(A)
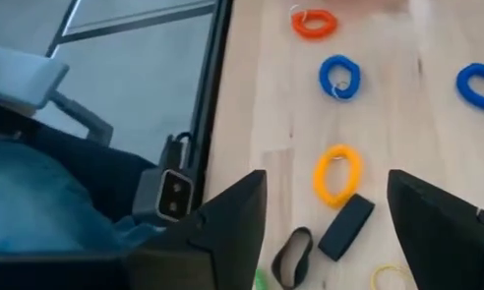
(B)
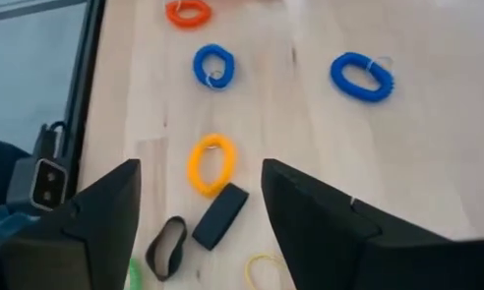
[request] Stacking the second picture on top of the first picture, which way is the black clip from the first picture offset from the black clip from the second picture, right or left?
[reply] right
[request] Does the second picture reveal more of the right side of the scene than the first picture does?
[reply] yes
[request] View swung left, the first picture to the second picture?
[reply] no
